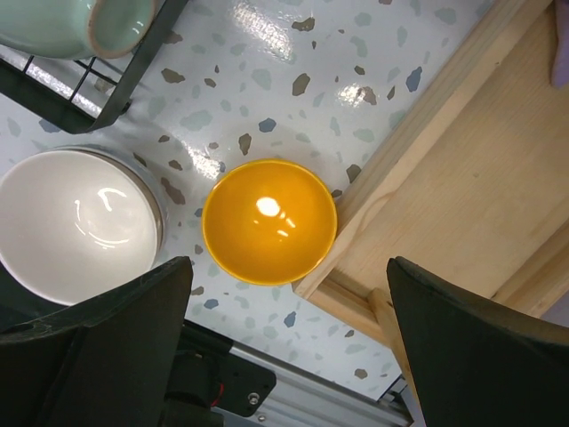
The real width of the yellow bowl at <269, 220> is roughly 11 cm.
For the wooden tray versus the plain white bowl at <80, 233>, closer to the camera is the plain white bowl.
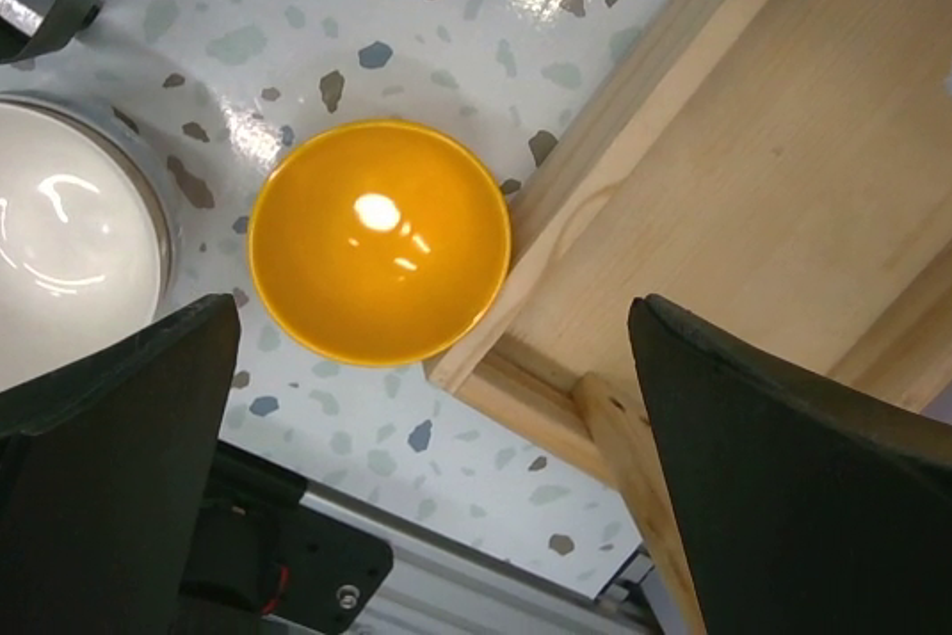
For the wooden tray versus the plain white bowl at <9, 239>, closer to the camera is the plain white bowl.
